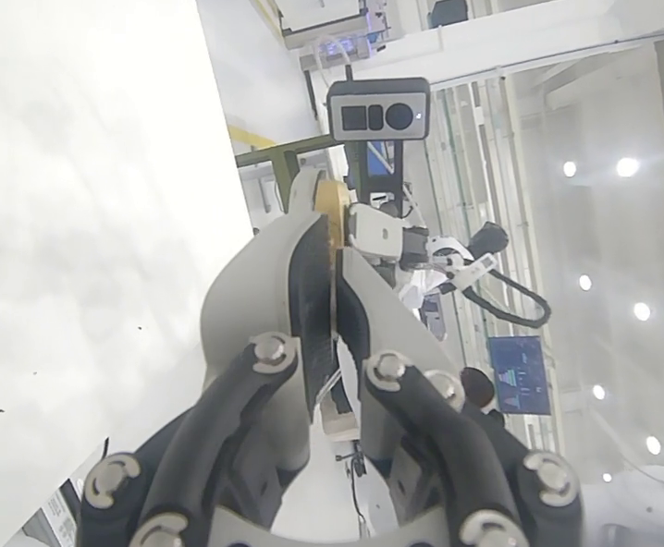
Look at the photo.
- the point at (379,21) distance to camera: 191 inches
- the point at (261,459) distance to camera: 4 inches
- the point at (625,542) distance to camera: 18 inches
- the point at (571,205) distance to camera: 184 inches
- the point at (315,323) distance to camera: 5 inches
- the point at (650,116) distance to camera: 143 inches
